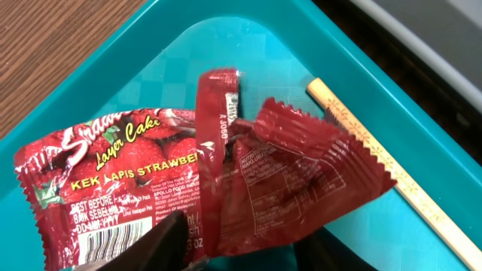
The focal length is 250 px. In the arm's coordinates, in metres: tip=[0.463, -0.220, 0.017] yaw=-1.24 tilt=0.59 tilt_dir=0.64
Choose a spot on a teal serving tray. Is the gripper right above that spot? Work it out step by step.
Teal serving tray: at (315, 68)
Spot straight below the gripper: (239, 222)
Gap right in the picture ≈ 0.032 m
Gap up in the picture ≈ 0.065 m
Picture right, in the arm's axes = (cos(yaw), sin(yaw)) = (cos(-1.24), sin(-1.24)) = (0.325, -0.946)
Picture up, in the arm's axes = (-sin(yaw), cos(yaw)) = (0.946, 0.325)
Move = gap right × picture right + gap up × picture up = 0.032 × (0.325, -0.946) + 0.065 × (0.946, 0.325) = (0.072, -0.009) m
Goal = tip + move = (0.463, -0.220) + (0.072, -0.009) = (0.535, -0.229) m
Length of the move = √(0.072² + (-0.009)²) = 0.073 m
Lined up (within 0.02 m)? 0.073 ≥ 0.02, so no
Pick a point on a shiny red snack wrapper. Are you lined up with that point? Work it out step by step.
Shiny red snack wrapper: at (248, 165)
Spot straight below the gripper: (239, 222)
Gap right in the picture ≈ 0.007 m
Gap up in the picture ≈ 0.022 m
Picture right, in the arm's axes = (cos(yaw), sin(yaw)) = (cos(-1.24), sin(-1.24)) = (0.325, -0.946)
Picture up, in the arm's axes = (-sin(yaw), cos(yaw)) = (0.946, 0.325)
Move = gap right × picture right + gap up × picture up = 0.007 × (0.325, -0.946) + 0.022 × (0.946, 0.325) = (0.023, 0.001) m
Goal = tip + move = (0.463, -0.220) + (0.023, 0.001) = (0.486, -0.219) m
Length of the move = √(0.023² + 0.001²) = 0.023 m
Lined up (within 0.02 m)? 0.023 ≥ 0.02, so no
